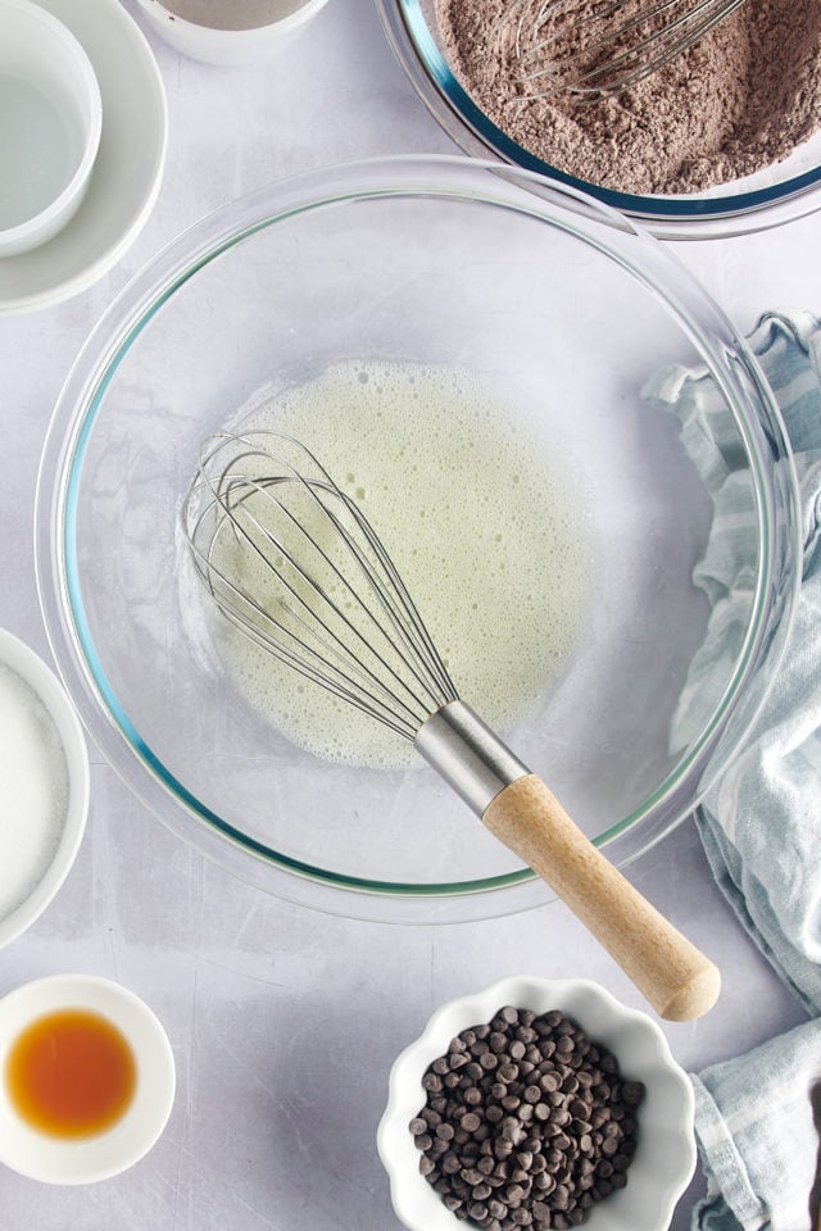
Query: Which is the more faraway one, the stainless steel ferrule or the large glass mixing bowl at column 549, row 389?
Result: That would be the large glass mixing bowl.
Query: For this image, determine the depth of the metal whisk at column 403, row 678. No need to be exact.
Result: Around 67cm.
Query: Along the viewing direction, how far away is the glass bowl rim at column 66, row 509? No need to be exact.
Result: I'd say 64cm.
Query: Let's figure out how wide the stainless steel ferrule is. No need to be exact.
Result: I'd put it at 2cm.
Query: How far does the metal whisk at column 403, row 678 extend at its longest? No need to be exact.
Result: 26cm or so.
